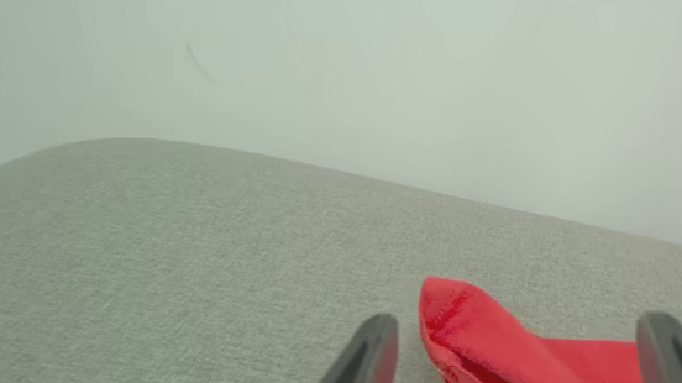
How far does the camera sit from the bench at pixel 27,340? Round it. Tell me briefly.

Looks like 11 inches.

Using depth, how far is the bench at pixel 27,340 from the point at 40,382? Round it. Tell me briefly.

roughly 1 inch

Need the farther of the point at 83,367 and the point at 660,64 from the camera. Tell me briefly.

The point at 660,64 is deeper.

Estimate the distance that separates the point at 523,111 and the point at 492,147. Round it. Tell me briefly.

Around 2 inches, point to point.

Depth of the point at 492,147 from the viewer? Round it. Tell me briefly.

The point at 492,147 sits about 23 inches away.

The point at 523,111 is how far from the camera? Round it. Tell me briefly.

It's 22 inches away.

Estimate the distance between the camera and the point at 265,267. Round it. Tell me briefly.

13 inches, roughly.

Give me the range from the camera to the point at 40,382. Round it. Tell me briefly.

10 inches, roughly.

